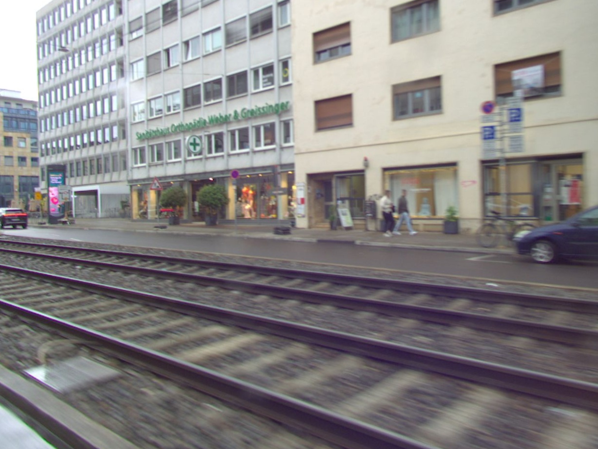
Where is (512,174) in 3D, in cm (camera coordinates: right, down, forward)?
(971, -221, 2190)

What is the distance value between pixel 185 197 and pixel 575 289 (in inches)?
1122

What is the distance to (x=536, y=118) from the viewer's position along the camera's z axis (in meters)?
16.7

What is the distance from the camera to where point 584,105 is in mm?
15687

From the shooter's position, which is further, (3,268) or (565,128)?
(565,128)

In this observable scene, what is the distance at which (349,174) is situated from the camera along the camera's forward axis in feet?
73.7

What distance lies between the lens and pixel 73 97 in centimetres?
6182

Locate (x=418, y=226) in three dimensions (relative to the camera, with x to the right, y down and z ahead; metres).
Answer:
(5.00, 0.06, 20.24)

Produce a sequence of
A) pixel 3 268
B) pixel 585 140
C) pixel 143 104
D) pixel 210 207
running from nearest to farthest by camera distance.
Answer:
pixel 3 268
pixel 585 140
pixel 210 207
pixel 143 104

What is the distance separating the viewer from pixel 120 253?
16.0 m

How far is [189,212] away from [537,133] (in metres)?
22.9

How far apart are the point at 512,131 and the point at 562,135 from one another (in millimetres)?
3247

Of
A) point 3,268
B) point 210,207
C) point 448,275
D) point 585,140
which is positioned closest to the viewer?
point 448,275

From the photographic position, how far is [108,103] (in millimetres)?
55407

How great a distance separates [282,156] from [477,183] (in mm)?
11999

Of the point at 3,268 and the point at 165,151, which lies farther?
the point at 165,151

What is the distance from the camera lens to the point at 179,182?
33730mm

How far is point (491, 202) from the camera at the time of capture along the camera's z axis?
18654mm

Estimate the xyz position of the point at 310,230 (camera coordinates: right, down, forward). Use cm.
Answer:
(59, 30, 2406)

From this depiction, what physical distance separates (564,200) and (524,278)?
919cm

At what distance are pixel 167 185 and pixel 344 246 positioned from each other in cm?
1974

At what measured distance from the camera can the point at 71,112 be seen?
61889mm

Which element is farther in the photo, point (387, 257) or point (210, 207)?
point (210, 207)
